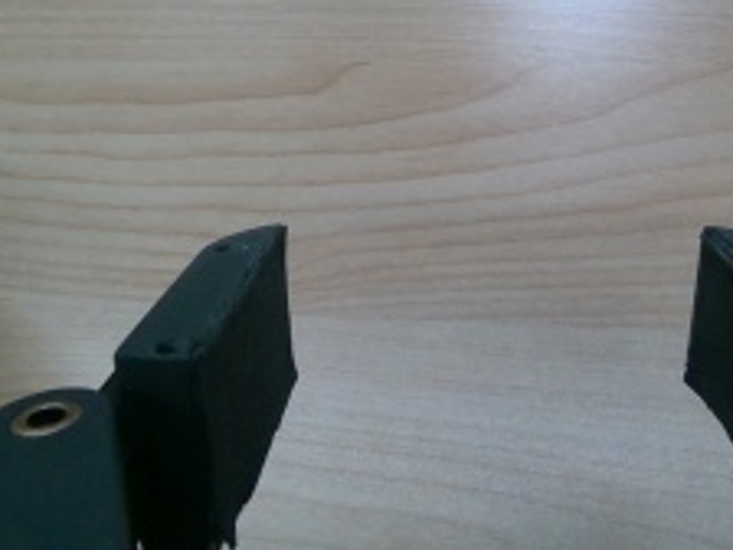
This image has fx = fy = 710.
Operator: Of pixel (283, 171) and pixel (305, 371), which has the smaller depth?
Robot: Pixel (305, 371)
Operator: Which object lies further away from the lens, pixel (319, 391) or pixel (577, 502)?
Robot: Pixel (319, 391)
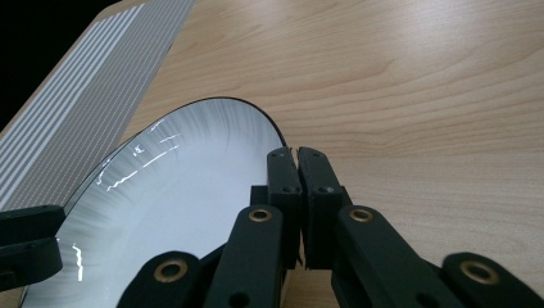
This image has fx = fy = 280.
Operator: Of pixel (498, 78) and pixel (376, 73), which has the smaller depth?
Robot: Pixel (498, 78)
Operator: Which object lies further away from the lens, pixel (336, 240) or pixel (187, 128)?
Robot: Pixel (187, 128)
